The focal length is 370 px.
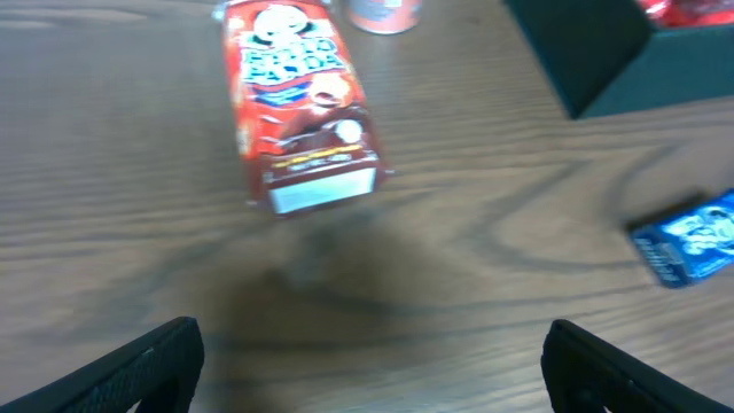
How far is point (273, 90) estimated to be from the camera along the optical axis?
8.20 inches

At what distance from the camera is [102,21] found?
0.882 feet

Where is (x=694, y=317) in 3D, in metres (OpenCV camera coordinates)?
(0.197, 0.067, 0.223)

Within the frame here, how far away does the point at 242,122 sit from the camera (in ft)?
0.691

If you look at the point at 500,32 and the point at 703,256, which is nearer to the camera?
the point at 703,256

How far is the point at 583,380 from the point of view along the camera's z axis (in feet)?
0.252

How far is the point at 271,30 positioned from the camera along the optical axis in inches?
8.75

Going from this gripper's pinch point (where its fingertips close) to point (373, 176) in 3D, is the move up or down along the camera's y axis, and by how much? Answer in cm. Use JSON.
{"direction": "up", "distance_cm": 5.0}

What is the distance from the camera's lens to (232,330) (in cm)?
19.3

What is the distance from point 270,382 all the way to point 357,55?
22.6 cm

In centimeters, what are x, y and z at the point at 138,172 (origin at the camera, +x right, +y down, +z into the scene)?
(-14.0, -2.0, 22.3)

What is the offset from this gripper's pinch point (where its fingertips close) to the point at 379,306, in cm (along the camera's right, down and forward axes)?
(0.6, 2.2, 11.1)

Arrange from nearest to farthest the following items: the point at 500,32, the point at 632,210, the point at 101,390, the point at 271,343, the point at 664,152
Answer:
1. the point at 101,390
2. the point at 271,343
3. the point at 632,210
4. the point at 664,152
5. the point at 500,32

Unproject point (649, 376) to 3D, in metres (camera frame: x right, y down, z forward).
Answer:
(0.048, 0.029, 0.063)

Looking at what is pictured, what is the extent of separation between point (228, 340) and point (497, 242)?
0.534 feet

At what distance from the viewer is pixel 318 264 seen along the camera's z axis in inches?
8.36

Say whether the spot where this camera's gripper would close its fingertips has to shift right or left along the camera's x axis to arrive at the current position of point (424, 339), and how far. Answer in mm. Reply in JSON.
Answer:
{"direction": "right", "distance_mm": 31}

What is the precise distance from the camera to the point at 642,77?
24.0cm

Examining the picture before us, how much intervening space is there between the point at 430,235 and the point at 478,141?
0.081 meters

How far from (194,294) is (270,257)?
43mm

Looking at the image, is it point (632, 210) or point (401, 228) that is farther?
point (632, 210)

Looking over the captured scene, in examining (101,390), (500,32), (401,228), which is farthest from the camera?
(500,32)

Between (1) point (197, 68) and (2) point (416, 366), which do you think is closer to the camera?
(2) point (416, 366)

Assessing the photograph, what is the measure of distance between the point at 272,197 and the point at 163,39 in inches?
6.59

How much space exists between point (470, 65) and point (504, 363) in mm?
212

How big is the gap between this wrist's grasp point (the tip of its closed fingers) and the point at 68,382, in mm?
60

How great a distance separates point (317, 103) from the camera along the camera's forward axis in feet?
0.670
